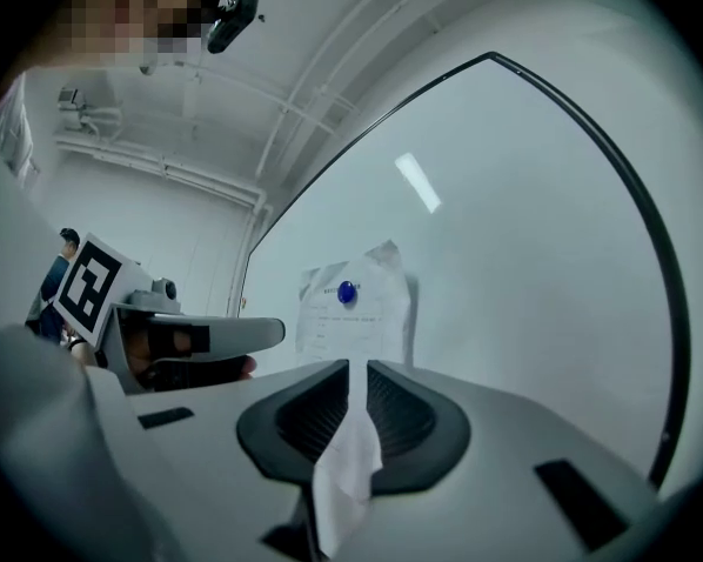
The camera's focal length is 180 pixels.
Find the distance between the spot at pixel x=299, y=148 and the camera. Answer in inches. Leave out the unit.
70.5

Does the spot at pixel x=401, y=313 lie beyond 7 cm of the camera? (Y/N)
Y

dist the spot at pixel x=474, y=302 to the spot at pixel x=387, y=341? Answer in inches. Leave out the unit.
3.5

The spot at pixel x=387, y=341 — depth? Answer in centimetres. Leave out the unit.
17.0

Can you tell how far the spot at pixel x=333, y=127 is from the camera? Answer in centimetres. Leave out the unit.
167.0

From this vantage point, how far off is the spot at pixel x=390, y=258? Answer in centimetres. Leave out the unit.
19.1

